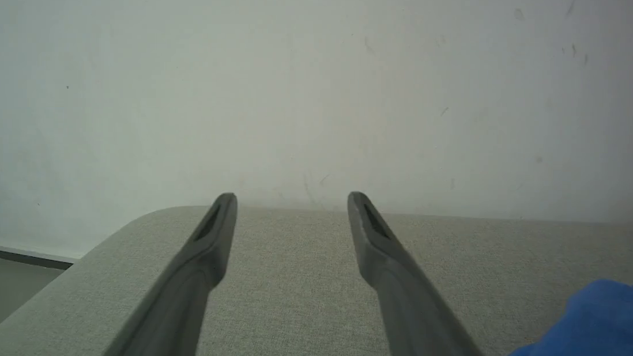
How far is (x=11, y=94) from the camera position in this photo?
0.57 meters

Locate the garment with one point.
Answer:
(598,328)

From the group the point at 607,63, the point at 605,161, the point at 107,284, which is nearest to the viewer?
the point at 107,284

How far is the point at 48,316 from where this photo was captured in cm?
27.8

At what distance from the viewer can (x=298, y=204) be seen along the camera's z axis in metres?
0.57

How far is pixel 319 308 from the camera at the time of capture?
0.882 feet

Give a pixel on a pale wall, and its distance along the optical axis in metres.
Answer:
(304, 75), 0.441 metres

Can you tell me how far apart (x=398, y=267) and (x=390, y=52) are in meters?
0.40

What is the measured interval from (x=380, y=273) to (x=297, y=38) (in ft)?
1.37

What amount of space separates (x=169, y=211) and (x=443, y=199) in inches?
18.94

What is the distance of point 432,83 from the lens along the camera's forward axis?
41.5 cm

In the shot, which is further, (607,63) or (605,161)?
(605,161)

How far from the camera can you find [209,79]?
473 millimetres

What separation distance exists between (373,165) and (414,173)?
70 mm

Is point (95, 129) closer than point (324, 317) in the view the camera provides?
No

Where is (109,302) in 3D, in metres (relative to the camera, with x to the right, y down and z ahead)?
(-0.219, 0.133, 0.289)

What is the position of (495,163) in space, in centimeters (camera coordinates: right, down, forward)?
(28.8, -2.3, 46.3)

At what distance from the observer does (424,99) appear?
1.408 feet

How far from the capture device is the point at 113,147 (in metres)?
0.59
